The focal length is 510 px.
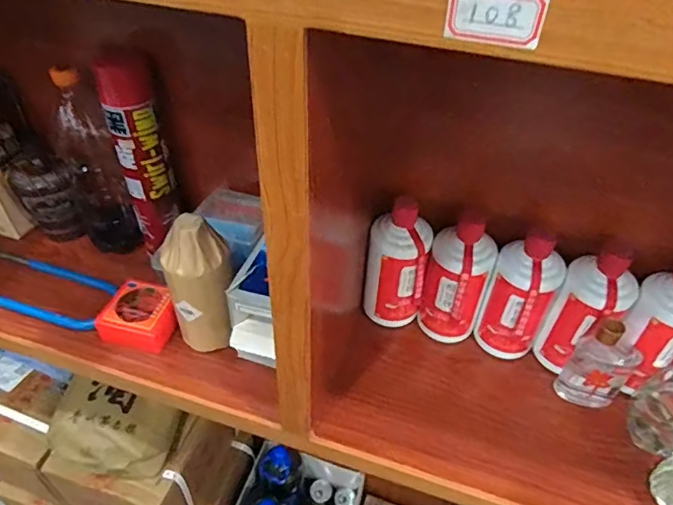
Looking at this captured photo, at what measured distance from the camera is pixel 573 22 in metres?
0.224

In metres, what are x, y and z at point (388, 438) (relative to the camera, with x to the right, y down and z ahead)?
(0.061, 0.217, 0.593)

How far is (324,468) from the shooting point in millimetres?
1226

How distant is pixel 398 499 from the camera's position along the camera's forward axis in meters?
1.183

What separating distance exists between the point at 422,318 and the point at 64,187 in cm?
54.1

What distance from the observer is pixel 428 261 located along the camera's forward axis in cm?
61.7

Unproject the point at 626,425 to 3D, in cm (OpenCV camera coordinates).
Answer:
(33.2, 19.8, 58.2)

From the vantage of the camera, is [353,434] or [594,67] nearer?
[594,67]

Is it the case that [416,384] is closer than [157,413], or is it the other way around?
[416,384]

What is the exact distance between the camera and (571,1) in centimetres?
22.0

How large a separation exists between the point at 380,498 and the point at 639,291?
0.859 meters

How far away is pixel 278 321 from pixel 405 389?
26.2 centimetres

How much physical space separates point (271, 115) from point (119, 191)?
54.7 cm

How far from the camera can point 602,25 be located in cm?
22.1

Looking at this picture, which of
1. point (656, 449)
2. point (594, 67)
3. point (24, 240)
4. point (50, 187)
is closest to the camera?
point (594, 67)

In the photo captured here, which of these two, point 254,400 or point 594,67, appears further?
point 254,400

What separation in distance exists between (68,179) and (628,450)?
0.800m

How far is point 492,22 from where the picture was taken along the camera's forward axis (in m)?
0.235

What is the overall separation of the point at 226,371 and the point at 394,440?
0.724 feet

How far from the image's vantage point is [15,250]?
791 mm

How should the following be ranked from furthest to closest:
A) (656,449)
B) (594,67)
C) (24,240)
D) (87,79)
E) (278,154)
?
(24,240)
(87,79)
(656,449)
(278,154)
(594,67)

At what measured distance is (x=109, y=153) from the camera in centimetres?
73.1

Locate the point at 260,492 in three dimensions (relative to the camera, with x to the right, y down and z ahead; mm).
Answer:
(-175, 552, 1171)
